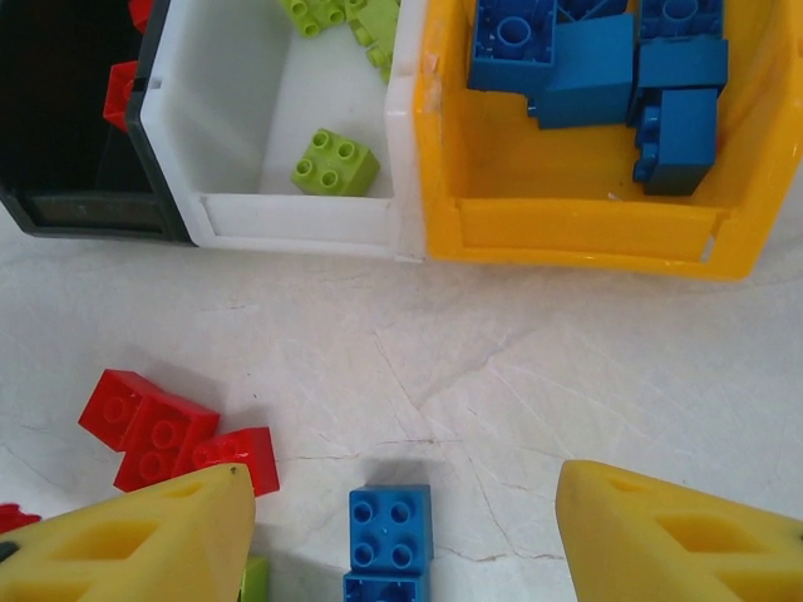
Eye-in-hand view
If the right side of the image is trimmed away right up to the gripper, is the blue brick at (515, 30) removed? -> yes
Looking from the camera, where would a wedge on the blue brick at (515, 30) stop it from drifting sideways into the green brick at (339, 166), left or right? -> left
